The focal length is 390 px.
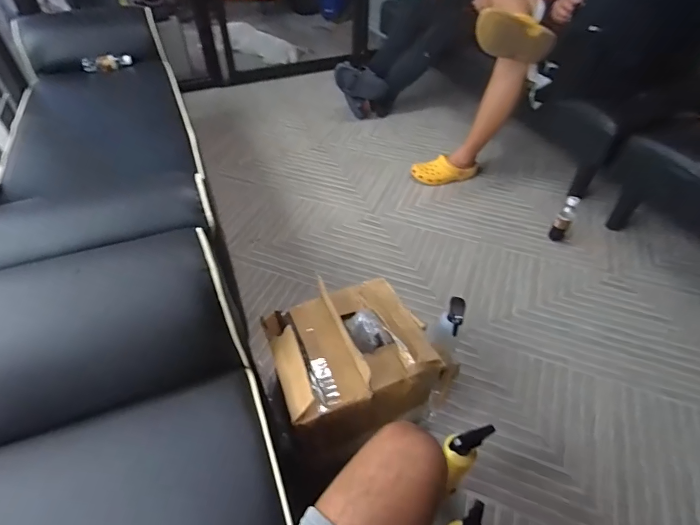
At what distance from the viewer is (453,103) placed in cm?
237.2

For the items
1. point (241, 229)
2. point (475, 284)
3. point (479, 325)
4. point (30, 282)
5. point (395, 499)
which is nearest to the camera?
point (395, 499)

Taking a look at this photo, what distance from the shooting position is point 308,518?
424 mm

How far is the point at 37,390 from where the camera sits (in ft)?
1.87

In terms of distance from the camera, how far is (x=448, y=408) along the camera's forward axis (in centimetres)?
97.5

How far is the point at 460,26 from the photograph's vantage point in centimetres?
209.8

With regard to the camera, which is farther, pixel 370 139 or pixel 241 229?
pixel 370 139

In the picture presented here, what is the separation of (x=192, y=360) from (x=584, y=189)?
177.3cm

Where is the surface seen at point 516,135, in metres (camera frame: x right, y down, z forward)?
(0.885, -0.674, 2.144)

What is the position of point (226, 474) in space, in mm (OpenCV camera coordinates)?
(-190, 326, 568)

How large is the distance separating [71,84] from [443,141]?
1.70 metres

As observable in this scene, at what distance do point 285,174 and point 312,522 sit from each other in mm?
1617

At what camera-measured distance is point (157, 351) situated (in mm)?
641

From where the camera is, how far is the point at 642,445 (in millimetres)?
937

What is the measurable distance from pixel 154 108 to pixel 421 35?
1.40 metres

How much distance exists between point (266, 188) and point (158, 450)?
4.305ft

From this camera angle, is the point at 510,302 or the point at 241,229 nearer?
the point at 510,302

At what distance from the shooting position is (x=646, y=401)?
1.04m

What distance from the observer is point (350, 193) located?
5.630 ft

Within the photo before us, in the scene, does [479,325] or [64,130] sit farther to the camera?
[64,130]

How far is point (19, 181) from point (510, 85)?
170.1 cm

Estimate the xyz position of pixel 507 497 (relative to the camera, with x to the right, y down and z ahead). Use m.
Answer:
(0.350, 0.526, 0.850)

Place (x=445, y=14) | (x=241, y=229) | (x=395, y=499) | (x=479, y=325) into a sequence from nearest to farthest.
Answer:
(x=395, y=499) < (x=479, y=325) < (x=241, y=229) < (x=445, y=14)
